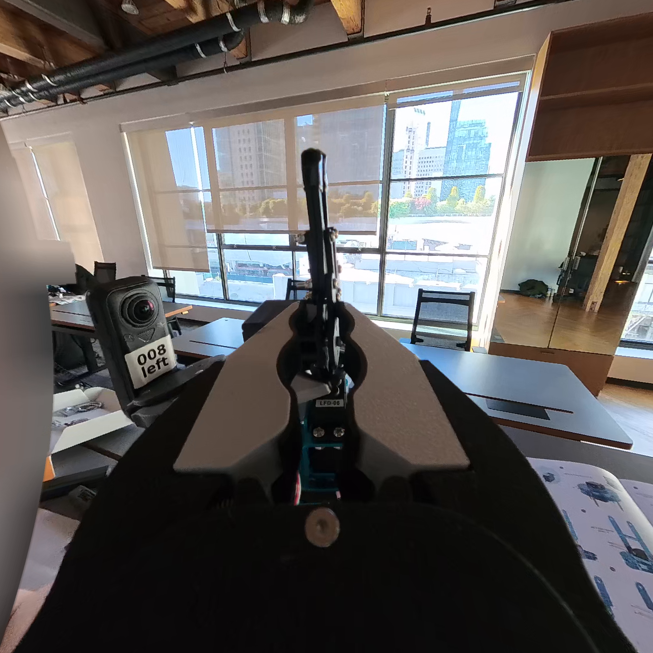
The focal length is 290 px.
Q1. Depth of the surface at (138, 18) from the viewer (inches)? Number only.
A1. 112.6

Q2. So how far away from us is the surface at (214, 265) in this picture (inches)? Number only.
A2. 176.0

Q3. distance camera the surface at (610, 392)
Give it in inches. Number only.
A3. 107.1

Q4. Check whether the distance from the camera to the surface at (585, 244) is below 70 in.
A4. no

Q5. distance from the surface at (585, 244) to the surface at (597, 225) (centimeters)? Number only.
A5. 14.9

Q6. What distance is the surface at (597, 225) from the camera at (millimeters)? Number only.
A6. 2257

